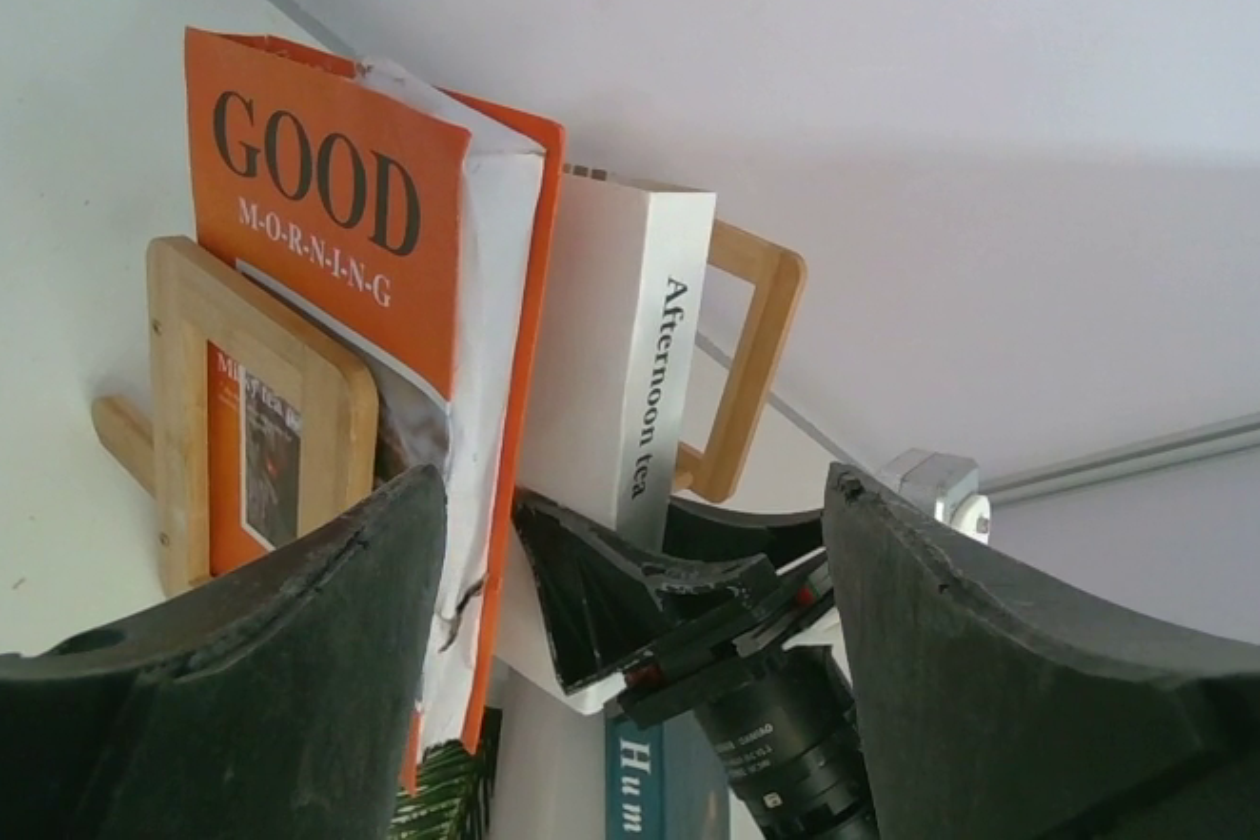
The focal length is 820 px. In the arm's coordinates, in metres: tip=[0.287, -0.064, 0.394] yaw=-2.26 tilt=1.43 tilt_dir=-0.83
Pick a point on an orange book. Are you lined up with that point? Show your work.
Orange book: at (377, 181)
Going straight down, the gripper lands at: (66, 695)
Error right in the image ≈ -0.016 m (measured in the arm's xy plane; from this camera angle, the point appears right of the landing spot)
Error up in the image ≈ 0.127 m
Image right, in the arm's axes = (cos(yaw), sin(yaw)) = (cos(-2.26), sin(-2.26)) = (-0.636, -0.772)
Image up, in the arm's axes = (-sin(yaw), cos(yaw)) = (0.772, -0.636)
Move = error right × image right + error up × image up = -0.016 × (-0.636, -0.772) + 0.127 × (0.772, -0.636) = (0.108, -0.068) m
Goal = tip + move = (0.287, -0.064) + (0.108, -0.068) = (0.395, -0.132) m
Length of the move = √(0.108² + (-0.068)²) = 0.128 m
Lined up (within 0.02 m)? 0.128 ≥ 0.02, so no
